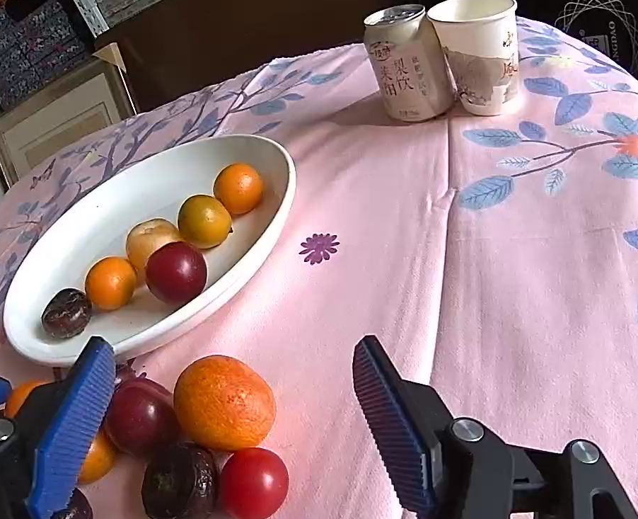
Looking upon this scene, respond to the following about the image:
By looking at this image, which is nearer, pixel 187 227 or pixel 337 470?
pixel 337 470

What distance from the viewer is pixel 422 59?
0.314 m

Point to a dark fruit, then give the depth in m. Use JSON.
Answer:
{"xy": [180, 484], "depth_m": 0.158}

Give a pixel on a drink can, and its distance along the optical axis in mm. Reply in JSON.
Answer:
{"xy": [405, 65], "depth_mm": 317}

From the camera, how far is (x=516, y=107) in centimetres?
31.1

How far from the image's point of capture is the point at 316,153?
0.367 m

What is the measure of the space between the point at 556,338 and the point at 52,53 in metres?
1.585

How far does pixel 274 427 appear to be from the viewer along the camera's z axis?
19.6 centimetres

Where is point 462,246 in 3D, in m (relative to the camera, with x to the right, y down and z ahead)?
(0.081, -0.007, 0.237)

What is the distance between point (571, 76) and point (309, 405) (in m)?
0.332

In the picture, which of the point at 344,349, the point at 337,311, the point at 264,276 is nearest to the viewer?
the point at 344,349

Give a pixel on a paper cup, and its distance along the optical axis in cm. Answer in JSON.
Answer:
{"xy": [479, 54], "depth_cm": 28.1}

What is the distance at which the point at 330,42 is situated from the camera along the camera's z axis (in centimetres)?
105.8

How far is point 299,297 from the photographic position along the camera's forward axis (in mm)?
254

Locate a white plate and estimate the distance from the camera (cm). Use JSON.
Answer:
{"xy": [267, 167], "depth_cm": 33.6}

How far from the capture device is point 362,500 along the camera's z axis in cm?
15.6

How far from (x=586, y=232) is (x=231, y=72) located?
3.693 ft

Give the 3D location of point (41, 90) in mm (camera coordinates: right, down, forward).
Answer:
(-895, -556, 1142)

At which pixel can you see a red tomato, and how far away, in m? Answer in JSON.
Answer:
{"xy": [253, 484], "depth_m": 0.154}

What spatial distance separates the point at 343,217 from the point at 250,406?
15.5 centimetres

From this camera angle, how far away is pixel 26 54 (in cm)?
115.5

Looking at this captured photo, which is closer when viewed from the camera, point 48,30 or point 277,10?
point 277,10
